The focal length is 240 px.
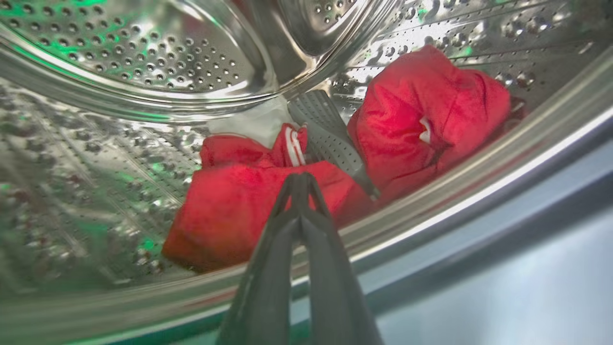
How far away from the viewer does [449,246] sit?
135mm

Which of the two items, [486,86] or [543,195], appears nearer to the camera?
[543,195]

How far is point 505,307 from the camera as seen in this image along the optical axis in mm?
108

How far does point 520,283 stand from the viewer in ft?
0.358

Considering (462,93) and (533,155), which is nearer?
(533,155)

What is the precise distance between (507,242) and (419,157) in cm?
9.7

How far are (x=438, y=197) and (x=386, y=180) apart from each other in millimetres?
59

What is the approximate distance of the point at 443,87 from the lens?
190 mm

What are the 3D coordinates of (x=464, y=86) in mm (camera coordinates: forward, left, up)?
(181, -126, 60)

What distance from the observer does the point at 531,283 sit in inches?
4.20

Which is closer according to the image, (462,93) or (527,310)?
(527,310)

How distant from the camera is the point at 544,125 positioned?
0.131 metres

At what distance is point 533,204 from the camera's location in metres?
0.117

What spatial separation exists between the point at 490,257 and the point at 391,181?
9.4 cm

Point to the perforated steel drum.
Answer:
[143, 57]

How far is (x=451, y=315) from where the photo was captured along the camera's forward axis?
11.6cm

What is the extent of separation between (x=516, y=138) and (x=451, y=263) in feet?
0.291

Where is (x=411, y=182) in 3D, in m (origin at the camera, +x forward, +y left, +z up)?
(0.191, -0.087, -0.016)
